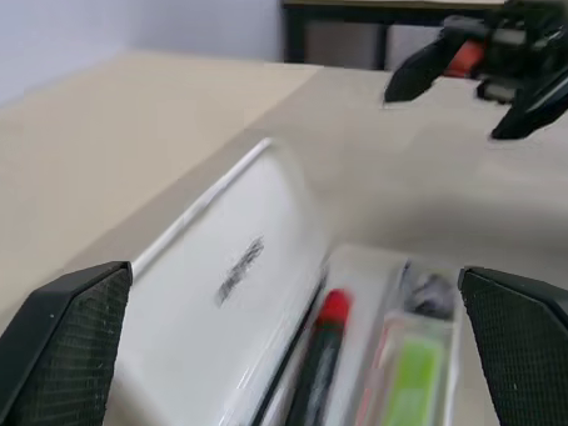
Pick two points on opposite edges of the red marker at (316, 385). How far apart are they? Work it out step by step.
True size ≈ 1.5 cm
Edge pixels: (298, 381), (329, 388)
Size in pixels = √((329 − 298)² + (388 − 381)²) = 32 px
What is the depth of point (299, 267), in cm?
29.8
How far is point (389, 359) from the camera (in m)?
0.263
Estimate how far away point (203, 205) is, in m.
0.236
